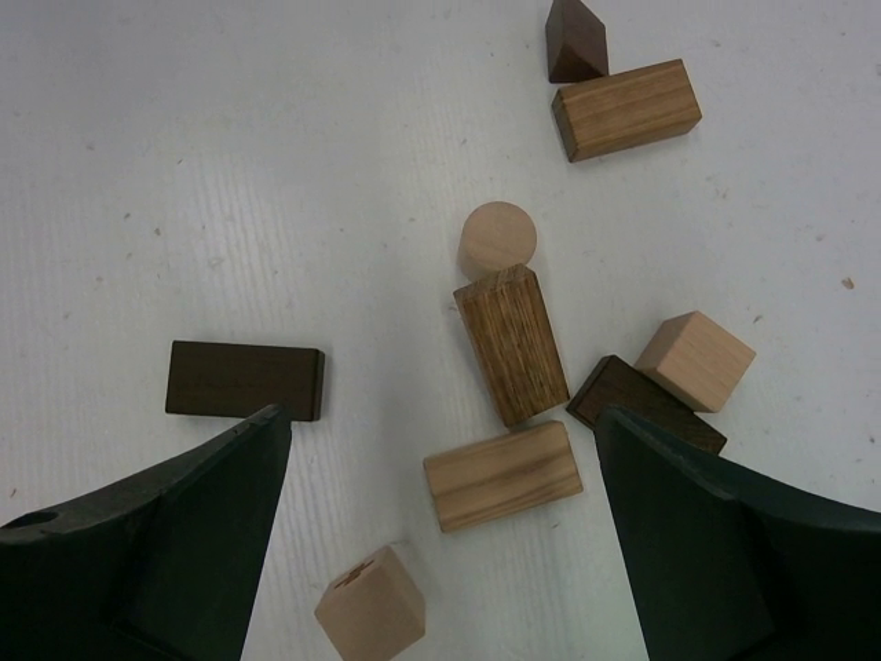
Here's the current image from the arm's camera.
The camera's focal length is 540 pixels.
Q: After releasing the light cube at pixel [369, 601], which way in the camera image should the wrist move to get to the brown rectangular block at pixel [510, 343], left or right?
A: right
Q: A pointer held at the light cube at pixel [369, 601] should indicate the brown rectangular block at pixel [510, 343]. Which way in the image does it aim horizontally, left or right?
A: right
